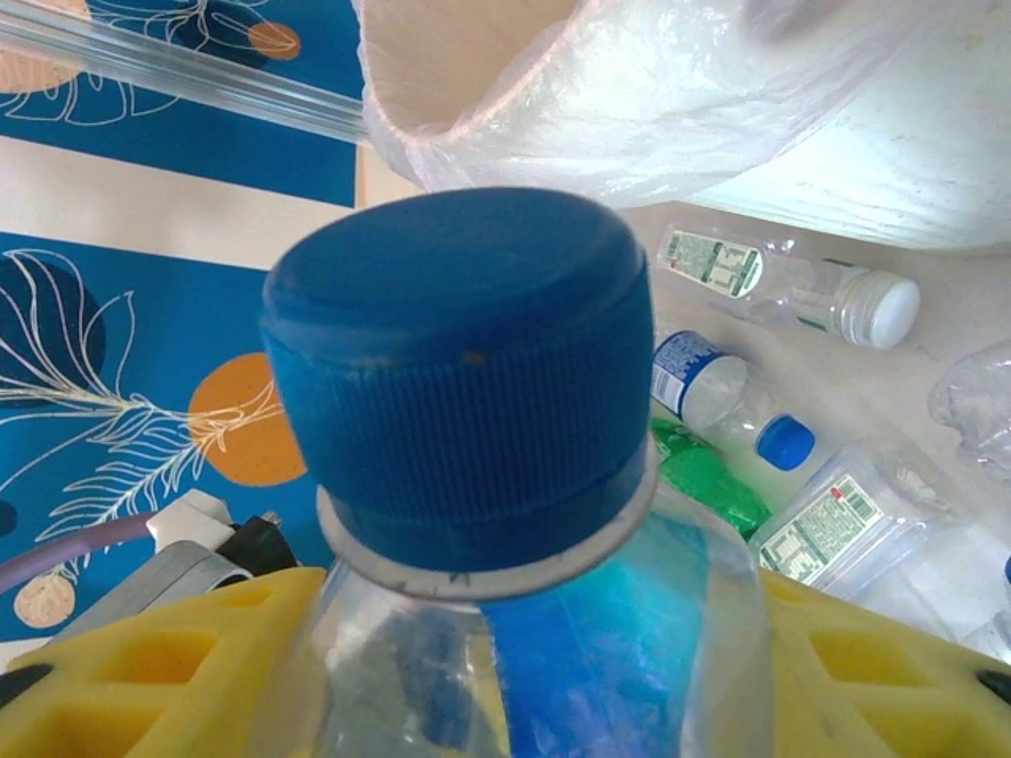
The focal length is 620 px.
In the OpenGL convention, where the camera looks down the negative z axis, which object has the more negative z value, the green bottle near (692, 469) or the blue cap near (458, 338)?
the green bottle
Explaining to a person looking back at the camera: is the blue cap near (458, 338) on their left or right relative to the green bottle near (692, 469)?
right
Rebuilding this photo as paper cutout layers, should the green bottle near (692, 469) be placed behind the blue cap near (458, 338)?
yes
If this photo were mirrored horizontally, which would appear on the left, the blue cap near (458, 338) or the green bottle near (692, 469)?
the green bottle
